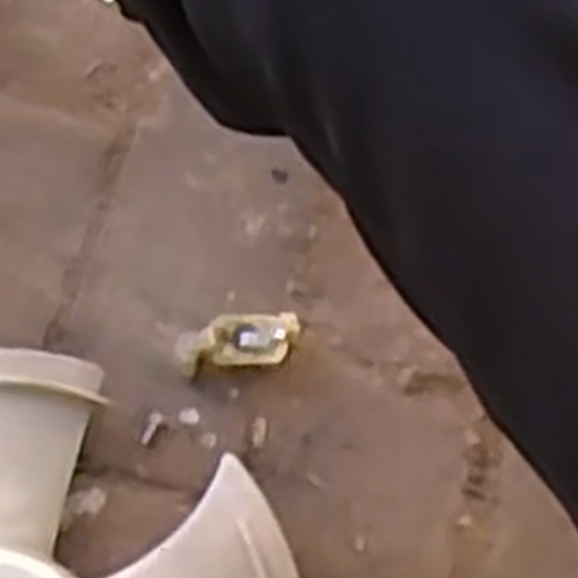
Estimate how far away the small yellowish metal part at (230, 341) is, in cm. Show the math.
Opposite edges: (175, 348), (299, 338)
Real span ≈ 6.7 cm
Span in pixels = √((299 - 175)² + (348 - 338)²) = 124 px
Focal length ≈ 1370 px
Depth = focal length · real span / span in pixels = 1370 · 6.7 / 124 = 74.0 cm
